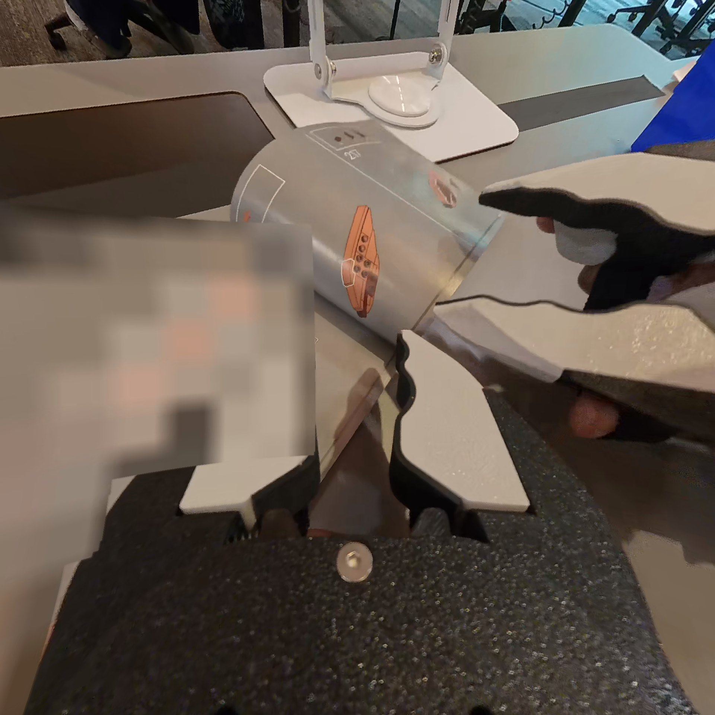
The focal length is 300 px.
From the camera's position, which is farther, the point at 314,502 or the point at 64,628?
the point at 314,502

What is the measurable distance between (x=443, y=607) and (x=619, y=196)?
143mm

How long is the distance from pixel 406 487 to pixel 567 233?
0.476 feet

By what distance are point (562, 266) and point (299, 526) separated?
0.884 feet

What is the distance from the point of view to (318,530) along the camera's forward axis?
5.59 inches

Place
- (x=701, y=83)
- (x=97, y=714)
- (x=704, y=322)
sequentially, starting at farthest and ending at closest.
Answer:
(x=701, y=83), (x=704, y=322), (x=97, y=714)

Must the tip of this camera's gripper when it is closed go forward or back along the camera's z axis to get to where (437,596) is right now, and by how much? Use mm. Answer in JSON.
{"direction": "back", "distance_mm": 98}

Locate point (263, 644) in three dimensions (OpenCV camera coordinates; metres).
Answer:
(-0.013, 0.039, 0.041)

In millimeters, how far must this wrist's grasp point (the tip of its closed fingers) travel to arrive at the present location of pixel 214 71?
315

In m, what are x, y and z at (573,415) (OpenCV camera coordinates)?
(0.084, 0.022, 0.116)

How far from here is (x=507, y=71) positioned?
0.37 meters

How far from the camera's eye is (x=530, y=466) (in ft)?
0.23

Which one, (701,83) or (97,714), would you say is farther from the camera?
(701,83)

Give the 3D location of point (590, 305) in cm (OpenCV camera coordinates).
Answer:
(11.8, -2.6, 15.2)

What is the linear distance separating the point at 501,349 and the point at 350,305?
3.22 inches

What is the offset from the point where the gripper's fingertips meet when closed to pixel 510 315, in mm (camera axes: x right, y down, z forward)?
(59, -7, -31)

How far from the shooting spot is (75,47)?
1543mm

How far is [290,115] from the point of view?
26.3cm

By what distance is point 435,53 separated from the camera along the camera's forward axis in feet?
1.00

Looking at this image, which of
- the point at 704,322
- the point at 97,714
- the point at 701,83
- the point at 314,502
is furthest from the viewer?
the point at 701,83

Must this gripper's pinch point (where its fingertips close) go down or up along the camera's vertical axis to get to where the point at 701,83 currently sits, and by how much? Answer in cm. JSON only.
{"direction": "up", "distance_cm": 24.2}

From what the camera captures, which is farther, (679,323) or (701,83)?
(701,83)

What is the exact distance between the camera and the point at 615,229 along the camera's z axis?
0.393ft

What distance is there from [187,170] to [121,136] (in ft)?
0.19

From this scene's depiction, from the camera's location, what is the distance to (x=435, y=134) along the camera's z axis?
286 mm

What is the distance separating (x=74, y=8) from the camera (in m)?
1.24

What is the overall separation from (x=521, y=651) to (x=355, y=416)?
124 millimetres
